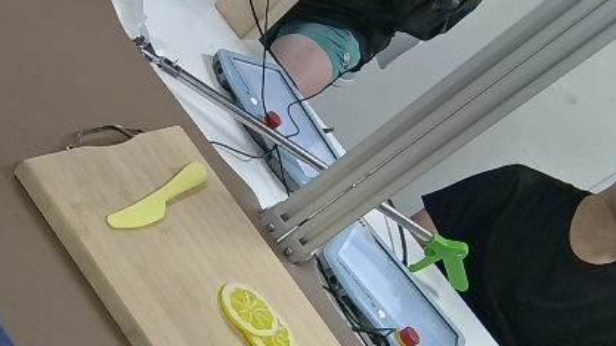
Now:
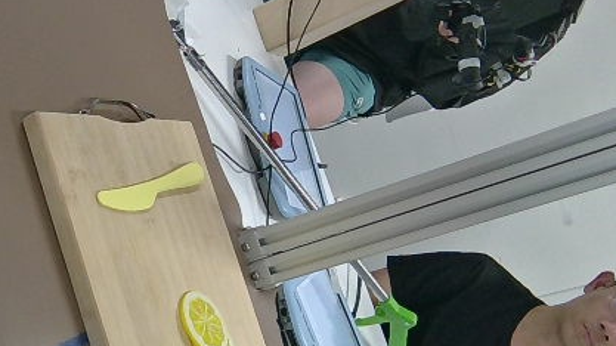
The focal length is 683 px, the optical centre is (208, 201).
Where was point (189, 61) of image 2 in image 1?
[165, 70]
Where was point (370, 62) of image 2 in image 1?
[344, 17]
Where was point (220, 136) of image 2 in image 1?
[218, 132]
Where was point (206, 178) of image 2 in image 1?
[210, 173]
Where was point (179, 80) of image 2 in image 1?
[158, 91]
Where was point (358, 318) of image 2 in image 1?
[410, 265]
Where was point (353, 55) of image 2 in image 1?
[326, 15]
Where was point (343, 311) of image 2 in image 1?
[393, 262]
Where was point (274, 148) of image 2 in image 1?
[274, 127]
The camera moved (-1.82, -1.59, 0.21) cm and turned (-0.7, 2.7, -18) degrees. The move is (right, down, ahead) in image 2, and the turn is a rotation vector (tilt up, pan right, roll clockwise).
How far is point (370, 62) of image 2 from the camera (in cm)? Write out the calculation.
Same point in image 1: (344, 17)
Lens distortion: small
With the camera's turn undone = (344, 17) rotated by (0.7, -2.7, 18) degrees = (363, 56)
Disparity in x = 363 − 370 = -7 px, too small to triangulate
Depth by eye ≈ 167.2 cm
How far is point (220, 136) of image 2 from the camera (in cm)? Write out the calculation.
Same point in image 1: (218, 132)
Lens distortion: small
With the camera's turn undone = (218, 132) rotated by (0.7, -2.7, 18) degrees = (208, 125)
Disparity in x = 208 − 220 = -12 px
Pixels from centre = 208 − 208 = 0 px
Depth = (focal length × move right − pixels from centre × move ahead) ÷ disparity = (683 × (-1.82) − 0 × 0.21) ÷ (-12) = (-1243.06 − 0) ÷ (-12) = -1243.06 ÷ (-12) = 103.6 cm
